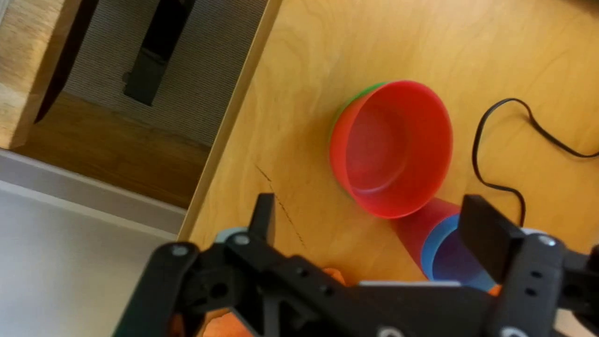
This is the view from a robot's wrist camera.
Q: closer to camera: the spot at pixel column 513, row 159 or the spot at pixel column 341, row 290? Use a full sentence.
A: Of the spot at pixel column 513, row 159 and the spot at pixel column 341, row 290, nearest the camera position is the spot at pixel column 341, row 290.
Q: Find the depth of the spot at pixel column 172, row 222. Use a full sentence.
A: In camera coordinates, the spot at pixel column 172, row 222 has a depth of 0.977 m.
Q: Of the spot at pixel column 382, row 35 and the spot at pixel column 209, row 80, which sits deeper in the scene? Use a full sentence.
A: Of the spot at pixel column 382, row 35 and the spot at pixel column 209, row 80, the one with the larger depth is the spot at pixel column 209, row 80.
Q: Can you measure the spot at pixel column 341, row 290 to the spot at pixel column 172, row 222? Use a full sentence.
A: The 3D distance between the spot at pixel column 341, row 290 and the spot at pixel column 172, row 222 comes to 0.977 m.
